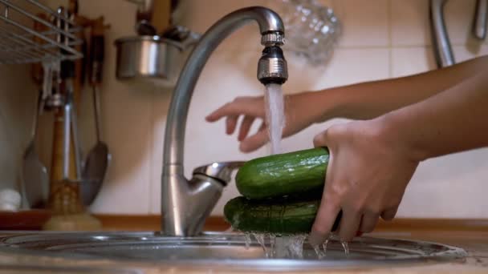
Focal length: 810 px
The distance from the camera to the chrome faucet @ (214, 175) minus the distance to the cucumber with bumpy skin @ (273, 215) comes out to 0.22 meters.
The real-world distance between the metal cooking pot @ (152, 56) and the cucumber with bumpy skin @ (273, 215) is approximately 0.47 meters.
The camera sees the kitchen utensil hanging on hook @ (99, 147) at a depth of 1.30 meters.
In camera coordinates, the curved faucet neck has a depth of 1.04 meters.
From the lens, the metal cooking pot is about 1.22 meters away.
Point (360, 191) appears at a camera distance of 0.80 meters.
Looking at point (295, 207) and point (290, 22), the one further back is point (290, 22).
Point (314, 18) is at a depth of 1.25 meters.
